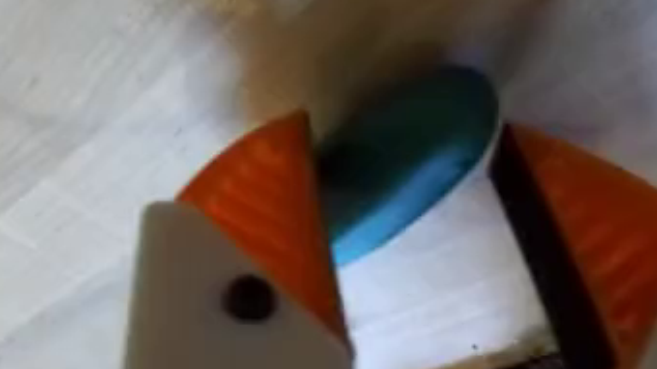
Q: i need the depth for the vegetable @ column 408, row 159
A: ~18.3 cm
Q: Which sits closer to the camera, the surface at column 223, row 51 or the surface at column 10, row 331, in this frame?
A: the surface at column 223, row 51
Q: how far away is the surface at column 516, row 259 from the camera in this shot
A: ~22.8 cm
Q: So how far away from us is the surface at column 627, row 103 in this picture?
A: ~17.7 cm
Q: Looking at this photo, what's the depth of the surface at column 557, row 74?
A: ~17.0 cm
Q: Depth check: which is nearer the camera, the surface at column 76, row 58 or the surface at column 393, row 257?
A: the surface at column 76, row 58
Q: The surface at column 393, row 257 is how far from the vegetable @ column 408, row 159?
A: ~5.4 cm
